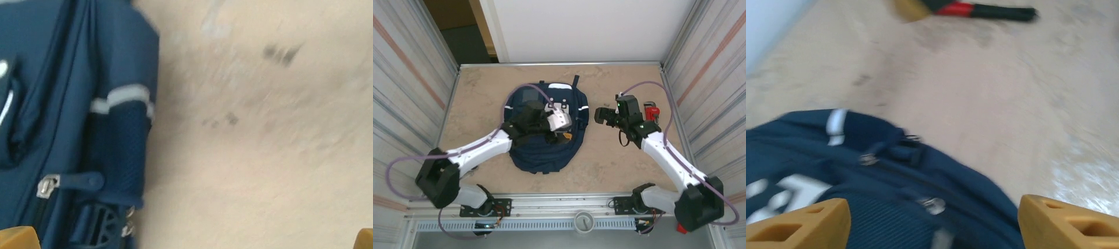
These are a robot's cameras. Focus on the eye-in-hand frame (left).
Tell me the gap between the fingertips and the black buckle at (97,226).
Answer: 0.14 metres
